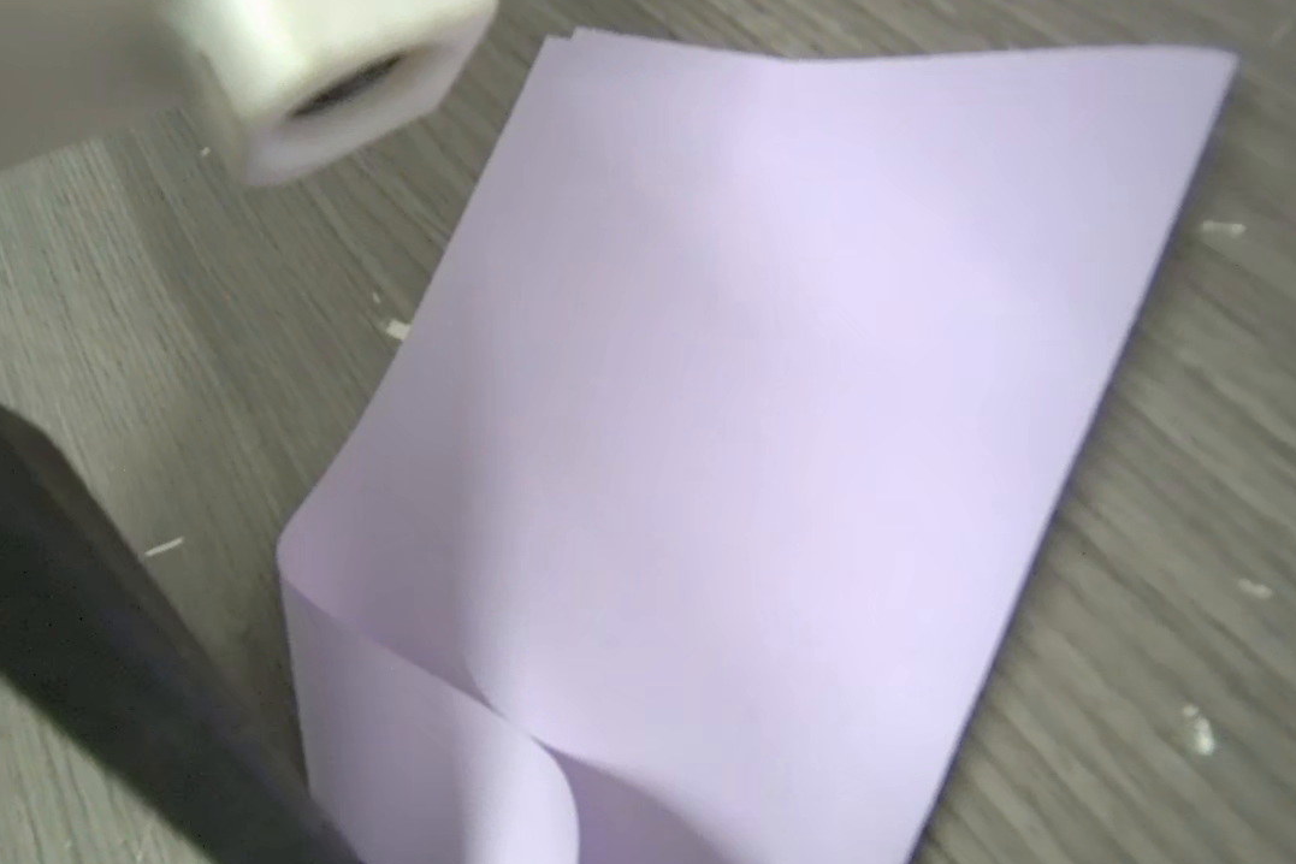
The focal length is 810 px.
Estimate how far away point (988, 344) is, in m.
0.098
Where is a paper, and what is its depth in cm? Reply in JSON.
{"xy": [803, 427], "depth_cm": 10.4}
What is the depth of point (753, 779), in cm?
9.6
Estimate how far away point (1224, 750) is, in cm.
8.1
